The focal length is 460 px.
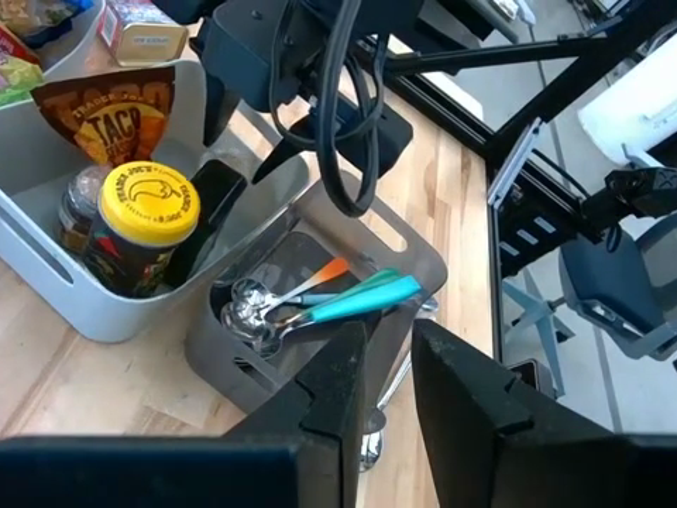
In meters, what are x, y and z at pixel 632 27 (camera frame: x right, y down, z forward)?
(0.375, -0.289, 0.572)

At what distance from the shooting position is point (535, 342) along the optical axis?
1925 millimetres

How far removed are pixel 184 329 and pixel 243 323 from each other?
41mm

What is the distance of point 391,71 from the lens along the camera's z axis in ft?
2.228

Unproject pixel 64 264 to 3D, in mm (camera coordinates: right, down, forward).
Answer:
(-143, 6, 239)

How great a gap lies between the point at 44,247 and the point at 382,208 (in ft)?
0.796

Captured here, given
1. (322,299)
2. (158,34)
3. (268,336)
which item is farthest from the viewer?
(158,34)

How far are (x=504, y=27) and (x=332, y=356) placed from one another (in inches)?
46.12

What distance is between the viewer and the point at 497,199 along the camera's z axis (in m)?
0.683

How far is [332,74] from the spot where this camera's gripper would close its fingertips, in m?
0.136

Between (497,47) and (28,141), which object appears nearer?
(28,141)

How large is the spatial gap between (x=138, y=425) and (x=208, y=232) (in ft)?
0.406

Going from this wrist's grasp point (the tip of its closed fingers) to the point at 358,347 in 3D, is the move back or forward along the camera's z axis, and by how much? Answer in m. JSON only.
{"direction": "back", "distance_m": 0.021}

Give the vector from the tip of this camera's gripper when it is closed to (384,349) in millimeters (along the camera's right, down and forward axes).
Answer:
(28, 64, 293)

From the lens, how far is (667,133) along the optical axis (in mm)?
3727

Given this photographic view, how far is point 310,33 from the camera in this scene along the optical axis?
23.5cm

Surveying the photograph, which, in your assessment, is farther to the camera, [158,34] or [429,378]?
[158,34]

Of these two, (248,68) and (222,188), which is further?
(222,188)

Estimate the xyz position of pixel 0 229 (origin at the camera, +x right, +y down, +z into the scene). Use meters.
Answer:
(-0.188, -0.014, 0.257)

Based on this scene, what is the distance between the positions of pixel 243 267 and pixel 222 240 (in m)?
0.036

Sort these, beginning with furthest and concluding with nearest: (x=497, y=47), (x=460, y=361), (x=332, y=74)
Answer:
(x=497, y=47), (x=332, y=74), (x=460, y=361)

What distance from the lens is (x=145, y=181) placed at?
9.37 inches

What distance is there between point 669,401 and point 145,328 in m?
2.947

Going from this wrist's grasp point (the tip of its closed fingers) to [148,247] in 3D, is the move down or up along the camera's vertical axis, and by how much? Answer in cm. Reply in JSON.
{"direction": "up", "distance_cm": 2.3}

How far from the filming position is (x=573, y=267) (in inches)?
63.12

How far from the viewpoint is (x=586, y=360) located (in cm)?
216.1

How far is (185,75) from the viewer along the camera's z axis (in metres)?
0.352
